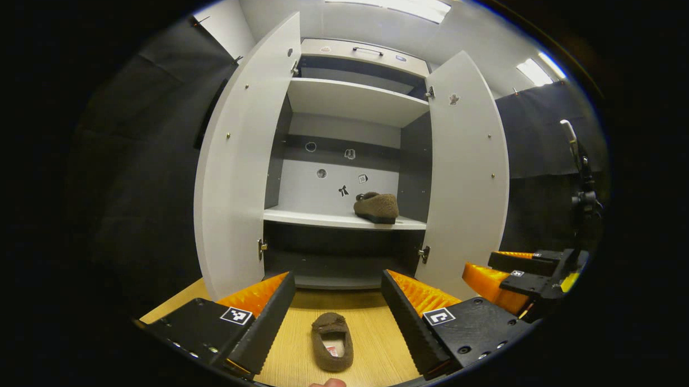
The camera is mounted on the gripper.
State how much farther from the camera point (399, 234) is than point (421, 300). Roughly is fine. Answer: About 534 mm
